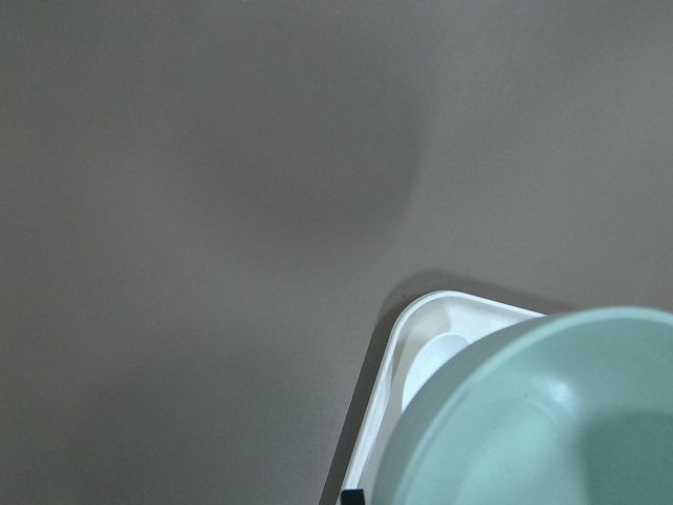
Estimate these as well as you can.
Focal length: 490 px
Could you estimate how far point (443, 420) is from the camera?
It's about 6.0 inches away.
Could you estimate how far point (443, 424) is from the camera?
It's about 6.0 inches away.
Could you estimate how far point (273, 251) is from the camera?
It's about 10.8 inches away.
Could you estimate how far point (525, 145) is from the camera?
It's about 11.7 inches away.
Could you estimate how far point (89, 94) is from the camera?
It's about 9.4 inches away.
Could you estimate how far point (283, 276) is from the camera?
It's about 11.0 inches away.
